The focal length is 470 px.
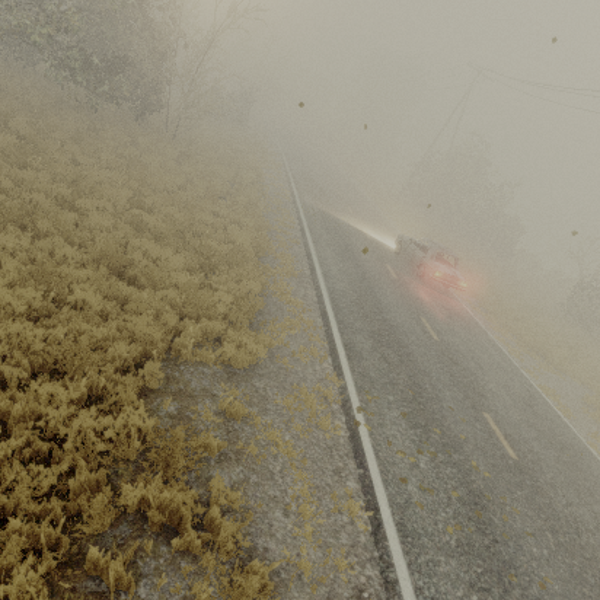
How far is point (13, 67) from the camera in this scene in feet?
72.1

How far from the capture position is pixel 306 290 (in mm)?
14072

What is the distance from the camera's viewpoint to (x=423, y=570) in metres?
6.20

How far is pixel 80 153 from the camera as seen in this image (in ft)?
49.5

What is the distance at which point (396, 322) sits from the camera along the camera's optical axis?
567 inches

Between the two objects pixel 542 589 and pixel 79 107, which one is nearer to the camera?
pixel 542 589

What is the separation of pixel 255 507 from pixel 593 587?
5.51m

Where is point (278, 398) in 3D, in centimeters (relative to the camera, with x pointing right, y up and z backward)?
(-42, -182, -846)

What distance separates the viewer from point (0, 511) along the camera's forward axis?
437 cm

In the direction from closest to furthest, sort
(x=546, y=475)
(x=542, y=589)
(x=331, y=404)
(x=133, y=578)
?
(x=133, y=578) → (x=542, y=589) → (x=331, y=404) → (x=546, y=475)

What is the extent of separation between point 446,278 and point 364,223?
26.0 ft

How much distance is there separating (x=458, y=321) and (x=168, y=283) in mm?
11666

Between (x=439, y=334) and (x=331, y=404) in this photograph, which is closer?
(x=331, y=404)

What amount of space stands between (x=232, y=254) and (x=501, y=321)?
548 inches

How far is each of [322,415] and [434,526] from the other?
2561 millimetres

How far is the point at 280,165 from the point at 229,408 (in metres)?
29.0

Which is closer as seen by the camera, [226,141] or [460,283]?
[460,283]

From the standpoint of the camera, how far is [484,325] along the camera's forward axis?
19832 millimetres

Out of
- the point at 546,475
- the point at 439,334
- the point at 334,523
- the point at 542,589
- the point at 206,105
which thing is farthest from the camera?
the point at 206,105

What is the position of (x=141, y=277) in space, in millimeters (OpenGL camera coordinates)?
(-3400, 475, -9664)
